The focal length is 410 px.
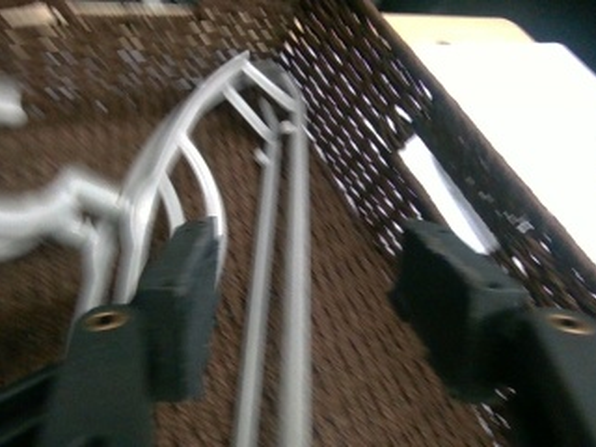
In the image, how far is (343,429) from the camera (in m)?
0.225

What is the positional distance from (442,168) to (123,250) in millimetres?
190

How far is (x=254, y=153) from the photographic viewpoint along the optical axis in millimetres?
307

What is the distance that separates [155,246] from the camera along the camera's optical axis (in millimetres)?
246

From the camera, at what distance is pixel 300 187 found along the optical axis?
29.8 centimetres

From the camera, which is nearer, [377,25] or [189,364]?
[189,364]

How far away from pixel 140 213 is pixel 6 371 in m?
0.103

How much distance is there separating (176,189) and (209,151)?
0.042 m

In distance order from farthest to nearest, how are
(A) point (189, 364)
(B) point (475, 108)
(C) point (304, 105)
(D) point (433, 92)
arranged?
(B) point (475, 108) → (C) point (304, 105) → (D) point (433, 92) → (A) point (189, 364)

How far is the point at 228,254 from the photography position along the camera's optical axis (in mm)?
259

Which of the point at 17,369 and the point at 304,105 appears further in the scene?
the point at 304,105

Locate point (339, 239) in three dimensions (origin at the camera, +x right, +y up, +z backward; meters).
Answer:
(0.029, -0.011, -0.293)

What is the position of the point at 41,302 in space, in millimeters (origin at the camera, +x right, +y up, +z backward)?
(-135, -42, -205)

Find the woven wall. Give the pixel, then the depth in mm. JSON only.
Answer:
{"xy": [401, 120], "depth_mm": 254}

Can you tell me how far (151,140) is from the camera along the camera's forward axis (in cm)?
28.3

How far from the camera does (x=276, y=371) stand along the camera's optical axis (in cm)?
23.4

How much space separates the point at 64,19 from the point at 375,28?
0.617 ft

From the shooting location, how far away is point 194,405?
0.688 ft
